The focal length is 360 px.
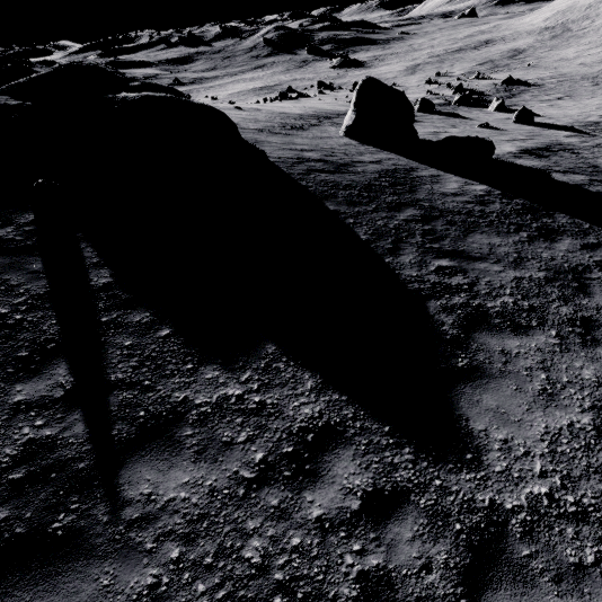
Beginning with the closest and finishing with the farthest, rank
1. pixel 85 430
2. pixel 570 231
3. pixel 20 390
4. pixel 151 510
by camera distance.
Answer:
pixel 151 510 → pixel 85 430 → pixel 20 390 → pixel 570 231

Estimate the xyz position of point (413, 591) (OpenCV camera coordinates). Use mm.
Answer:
(1142, 2957, 3513)

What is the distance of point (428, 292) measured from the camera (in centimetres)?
755

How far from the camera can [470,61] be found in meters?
69.4

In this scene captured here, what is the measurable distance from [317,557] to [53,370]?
4413 mm

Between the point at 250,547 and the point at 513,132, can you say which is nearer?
the point at 250,547

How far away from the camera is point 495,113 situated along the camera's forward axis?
3326 cm

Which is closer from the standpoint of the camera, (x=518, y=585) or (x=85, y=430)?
(x=518, y=585)

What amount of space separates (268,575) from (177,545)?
1.01 m

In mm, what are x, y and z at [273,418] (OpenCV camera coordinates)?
(-380, 1648, 4949)

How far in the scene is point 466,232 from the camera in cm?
977

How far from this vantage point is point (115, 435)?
15.1 ft

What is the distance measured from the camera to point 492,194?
12.2 m

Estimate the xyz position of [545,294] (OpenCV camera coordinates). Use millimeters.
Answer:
(5231, -116, 7635)

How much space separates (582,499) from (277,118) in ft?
71.7

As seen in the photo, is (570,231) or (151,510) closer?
(151,510)

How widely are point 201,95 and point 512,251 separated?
83070 mm

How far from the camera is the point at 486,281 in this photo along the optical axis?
7.96 metres

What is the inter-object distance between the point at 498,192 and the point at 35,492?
556 inches

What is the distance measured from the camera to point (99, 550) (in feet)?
11.9

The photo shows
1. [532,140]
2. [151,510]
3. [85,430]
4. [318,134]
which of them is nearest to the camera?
[151,510]

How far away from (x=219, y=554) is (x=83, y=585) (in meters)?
1.27

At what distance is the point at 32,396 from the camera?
4912mm
